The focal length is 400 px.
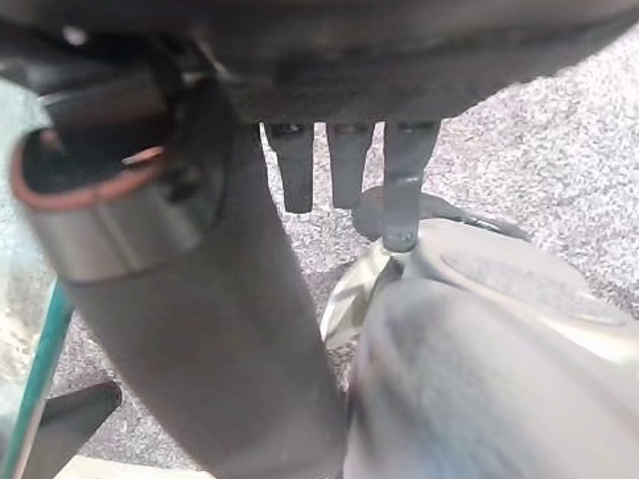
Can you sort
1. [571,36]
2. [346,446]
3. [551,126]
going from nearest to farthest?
[571,36] → [346,446] → [551,126]

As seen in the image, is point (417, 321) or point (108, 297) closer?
point (108, 297)

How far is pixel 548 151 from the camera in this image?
0.410m

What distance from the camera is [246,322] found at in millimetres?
72

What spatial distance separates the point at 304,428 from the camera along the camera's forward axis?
9.8cm

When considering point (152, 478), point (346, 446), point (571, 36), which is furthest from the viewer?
point (152, 478)

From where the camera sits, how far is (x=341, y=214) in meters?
0.476

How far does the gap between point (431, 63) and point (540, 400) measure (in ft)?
0.310

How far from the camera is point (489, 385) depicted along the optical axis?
0.113m

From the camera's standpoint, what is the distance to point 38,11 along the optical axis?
0.153 feet

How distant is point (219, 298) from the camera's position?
0.215 ft

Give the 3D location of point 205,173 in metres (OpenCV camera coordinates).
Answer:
(-0.016, -0.009, 0.056)

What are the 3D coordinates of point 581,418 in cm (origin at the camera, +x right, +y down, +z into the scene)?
(6.6, 4.5, 10.3)

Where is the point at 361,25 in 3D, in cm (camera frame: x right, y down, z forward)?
(0.5, -2.7, 5.1)

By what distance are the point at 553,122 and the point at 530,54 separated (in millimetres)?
416

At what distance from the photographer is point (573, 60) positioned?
0.193 ft

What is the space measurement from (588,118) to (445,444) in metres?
0.413

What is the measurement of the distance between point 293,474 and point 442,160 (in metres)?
0.387

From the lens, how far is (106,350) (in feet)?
0.230

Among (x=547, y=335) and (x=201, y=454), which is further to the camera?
(x=547, y=335)

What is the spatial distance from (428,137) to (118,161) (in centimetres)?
8.5

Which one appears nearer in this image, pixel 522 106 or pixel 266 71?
pixel 266 71

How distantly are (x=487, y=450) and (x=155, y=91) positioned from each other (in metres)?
0.104
